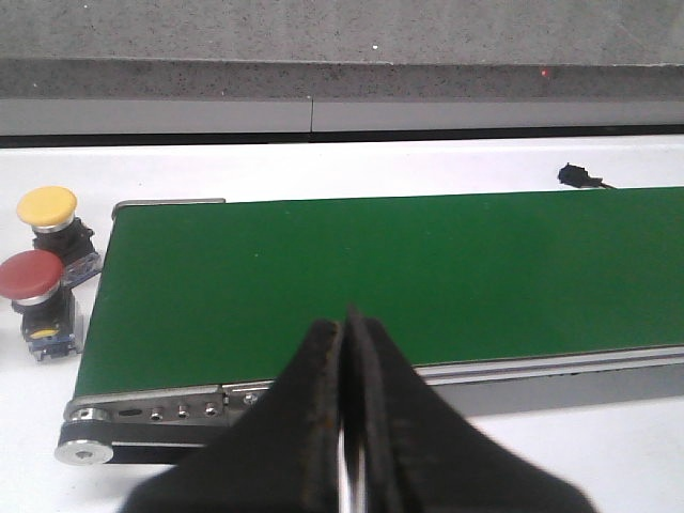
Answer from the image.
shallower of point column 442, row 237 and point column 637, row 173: point column 442, row 237
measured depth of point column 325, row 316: 0.33 m
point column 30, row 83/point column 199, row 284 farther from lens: point column 30, row 83
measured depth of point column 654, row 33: 0.61 m
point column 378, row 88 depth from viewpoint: 0.53 m
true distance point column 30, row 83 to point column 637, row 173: 0.61 m
